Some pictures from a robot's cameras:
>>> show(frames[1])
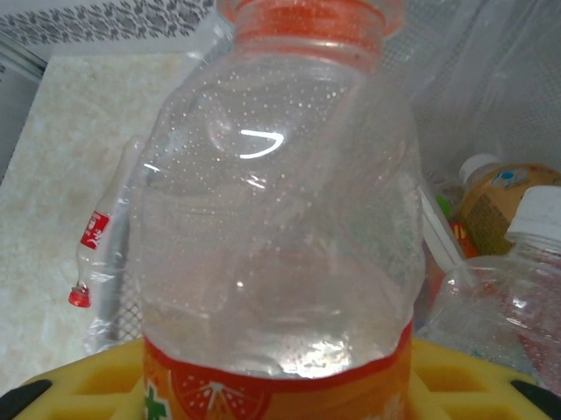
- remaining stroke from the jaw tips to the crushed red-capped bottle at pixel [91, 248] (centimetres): 31
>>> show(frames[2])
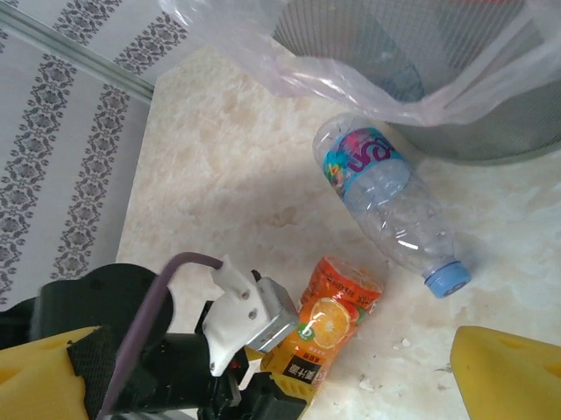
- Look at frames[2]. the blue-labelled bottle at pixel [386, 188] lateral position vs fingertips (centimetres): right: 9
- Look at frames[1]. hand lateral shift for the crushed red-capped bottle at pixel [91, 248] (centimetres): left: 24
